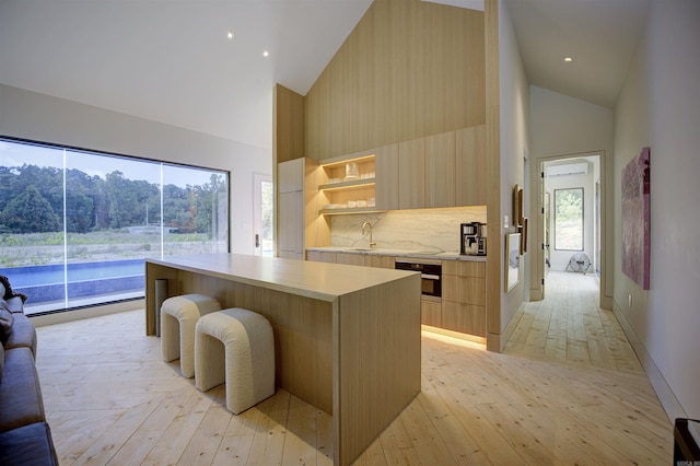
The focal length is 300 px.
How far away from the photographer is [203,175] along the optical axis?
5426mm

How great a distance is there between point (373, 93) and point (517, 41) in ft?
6.21

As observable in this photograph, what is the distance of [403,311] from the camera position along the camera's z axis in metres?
1.83

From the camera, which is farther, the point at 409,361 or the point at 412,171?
the point at 412,171

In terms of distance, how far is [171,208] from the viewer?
5020 millimetres

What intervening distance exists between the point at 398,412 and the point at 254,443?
2.80 feet

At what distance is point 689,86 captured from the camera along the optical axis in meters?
1.62

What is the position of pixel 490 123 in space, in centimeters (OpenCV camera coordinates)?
(135, -106, 287)

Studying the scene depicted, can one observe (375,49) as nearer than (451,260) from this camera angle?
No

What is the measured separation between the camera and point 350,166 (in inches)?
169

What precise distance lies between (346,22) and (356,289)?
4.48m

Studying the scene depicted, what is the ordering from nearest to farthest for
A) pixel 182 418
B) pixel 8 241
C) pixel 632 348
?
pixel 182 418 < pixel 632 348 < pixel 8 241

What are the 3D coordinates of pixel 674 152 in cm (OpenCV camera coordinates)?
(199, -49, 183)

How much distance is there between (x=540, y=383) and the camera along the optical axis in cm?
224

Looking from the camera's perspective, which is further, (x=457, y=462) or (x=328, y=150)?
(x=328, y=150)

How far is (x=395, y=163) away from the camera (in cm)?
372

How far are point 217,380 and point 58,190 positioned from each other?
3600 mm

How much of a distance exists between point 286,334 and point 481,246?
2.20 m

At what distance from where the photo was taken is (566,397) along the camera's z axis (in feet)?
6.72

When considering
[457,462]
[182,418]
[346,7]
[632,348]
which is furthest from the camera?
[346,7]

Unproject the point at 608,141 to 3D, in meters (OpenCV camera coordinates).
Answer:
(3.77, -1.33, 4.35)

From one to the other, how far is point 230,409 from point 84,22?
401 cm

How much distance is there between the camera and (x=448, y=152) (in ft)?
10.6
